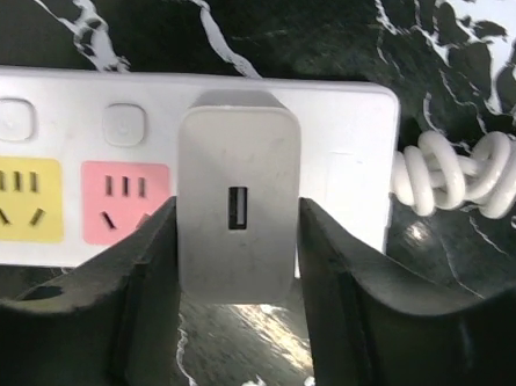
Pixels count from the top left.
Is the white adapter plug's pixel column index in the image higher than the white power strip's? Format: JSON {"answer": "yes"}
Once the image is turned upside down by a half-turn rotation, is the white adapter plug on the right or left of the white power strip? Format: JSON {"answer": "left"}
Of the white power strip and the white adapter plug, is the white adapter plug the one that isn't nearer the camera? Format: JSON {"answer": "no"}
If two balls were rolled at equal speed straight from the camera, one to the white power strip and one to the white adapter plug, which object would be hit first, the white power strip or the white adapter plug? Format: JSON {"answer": "the white adapter plug"}
